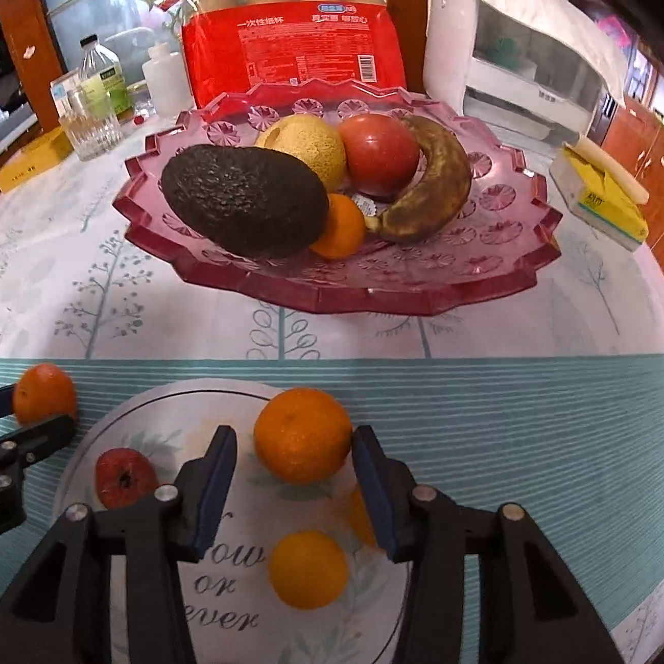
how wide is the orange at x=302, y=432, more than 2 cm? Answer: yes
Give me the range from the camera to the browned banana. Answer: 16.3 cm
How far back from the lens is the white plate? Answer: 12.7 cm
